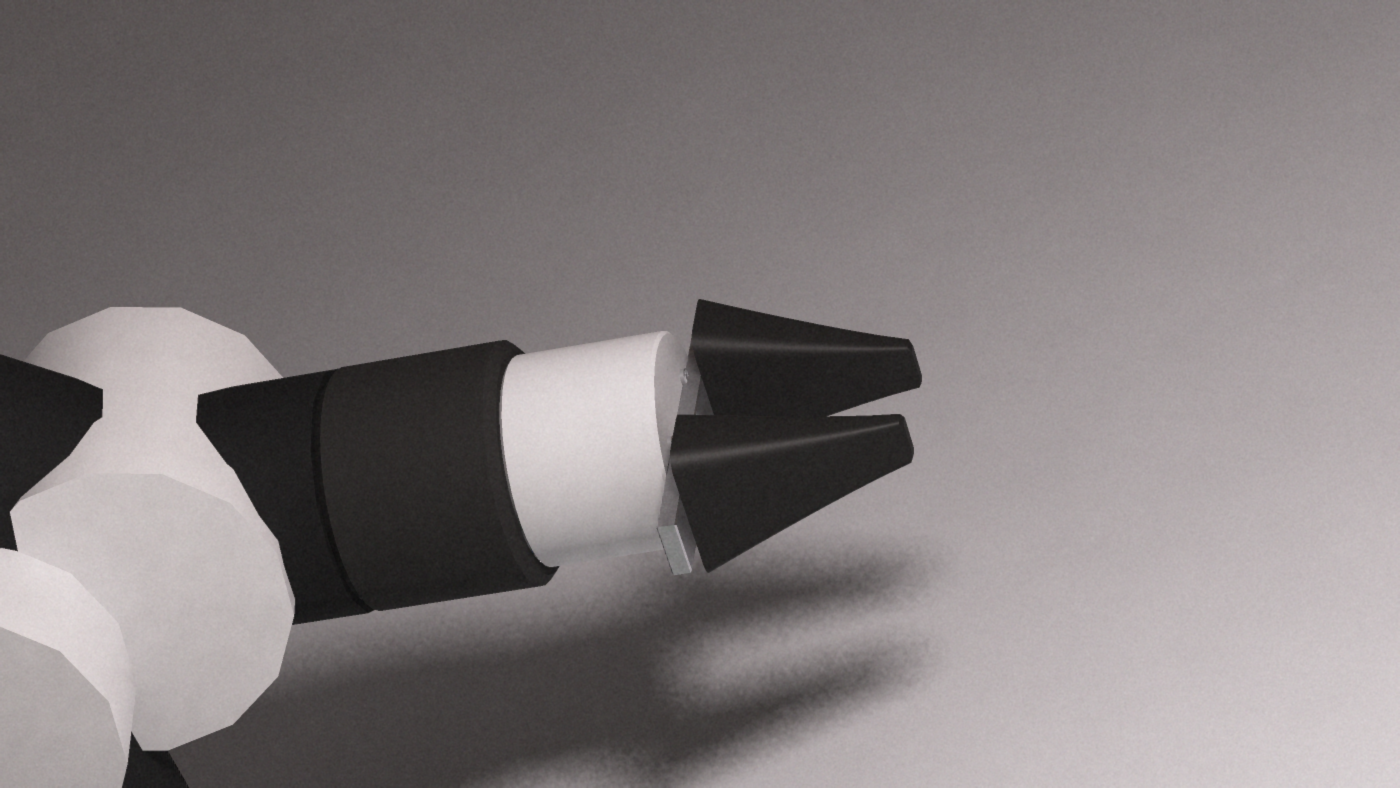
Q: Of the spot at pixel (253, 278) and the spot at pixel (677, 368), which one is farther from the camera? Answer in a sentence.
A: The spot at pixel (253, 278) is further away.
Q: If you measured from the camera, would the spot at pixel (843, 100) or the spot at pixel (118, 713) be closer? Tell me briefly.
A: The spot at pixel (118, 713).
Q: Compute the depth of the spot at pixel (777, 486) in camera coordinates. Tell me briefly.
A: About 1.31m.
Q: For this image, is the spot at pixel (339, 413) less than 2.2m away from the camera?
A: yes
